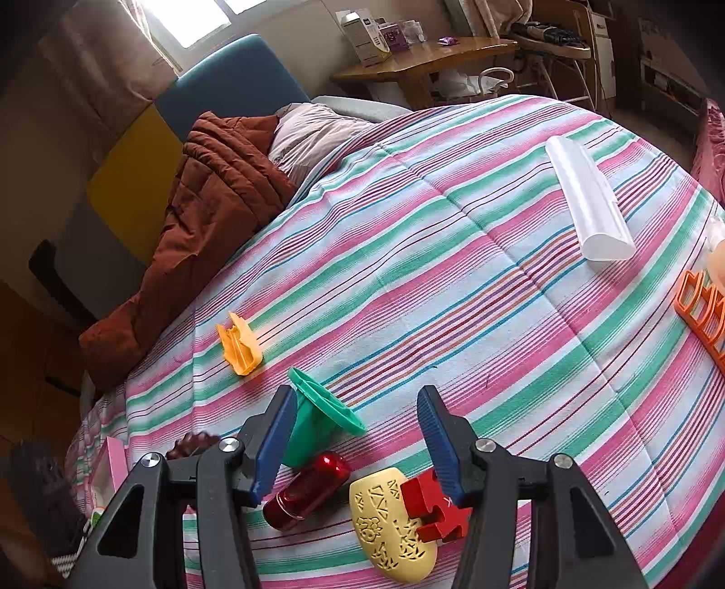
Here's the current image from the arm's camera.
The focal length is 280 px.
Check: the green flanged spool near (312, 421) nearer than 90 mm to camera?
no
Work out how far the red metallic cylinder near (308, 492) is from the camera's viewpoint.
roughly 146 mm
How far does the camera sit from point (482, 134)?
roughly 267 mm
